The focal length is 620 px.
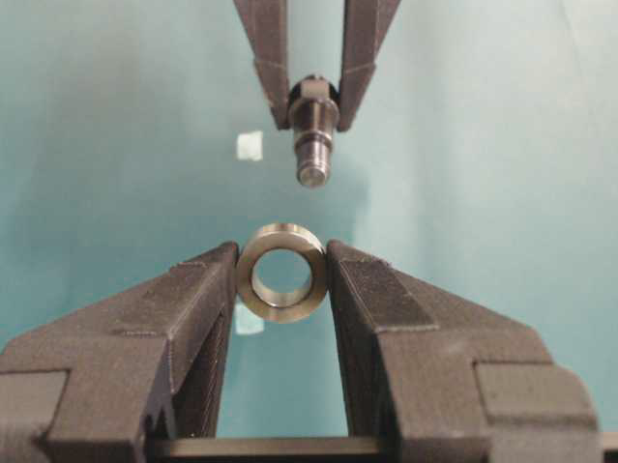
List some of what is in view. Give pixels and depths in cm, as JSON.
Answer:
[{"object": "shaft", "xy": [312, 134], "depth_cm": 14.7}, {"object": "washer", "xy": [282, 273], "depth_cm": 24.2}]

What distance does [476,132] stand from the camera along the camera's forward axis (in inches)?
11.05

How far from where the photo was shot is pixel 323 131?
14.9 cm

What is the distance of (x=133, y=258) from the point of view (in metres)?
0.242

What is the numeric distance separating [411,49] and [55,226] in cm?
18.3

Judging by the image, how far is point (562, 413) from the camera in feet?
0.221

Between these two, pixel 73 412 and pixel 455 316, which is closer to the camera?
pixel 73 412

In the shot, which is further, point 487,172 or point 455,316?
point 487,172

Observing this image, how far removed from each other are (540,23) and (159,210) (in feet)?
0.704

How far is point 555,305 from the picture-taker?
248mm

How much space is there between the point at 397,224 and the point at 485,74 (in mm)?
95

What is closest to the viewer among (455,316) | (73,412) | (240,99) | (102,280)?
(73,412)

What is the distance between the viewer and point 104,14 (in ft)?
0.966

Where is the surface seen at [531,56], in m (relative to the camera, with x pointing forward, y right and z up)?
(0.304, 0.110, 0.086)

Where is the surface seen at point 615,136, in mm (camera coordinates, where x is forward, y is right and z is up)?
(287, 142, 44)

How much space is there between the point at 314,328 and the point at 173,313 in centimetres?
14.9

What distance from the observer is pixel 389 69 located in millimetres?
293

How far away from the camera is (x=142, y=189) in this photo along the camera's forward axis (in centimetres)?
25.3
